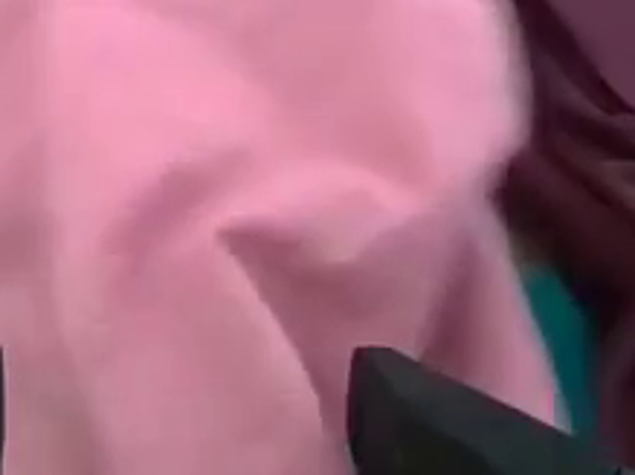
Checking: how far is the spot at pixel <320, 143> from my camera right now, in m?
Answer: 0.123 metres
how far away is the spot at pixel <224, 461> from the spot at pixel <320, 143>
Give it in m.
Answer: 0.042 metres
I'm trying to figure out how much farther back the spot at pixel <604, 444> is than the spot at pixel <13, 105>. Any idea, in m?
Answer: 0.045 metres
Does the spot at pixel <224, 461> sit beyond the 0.21 metres mark from the camera?
Answer: no
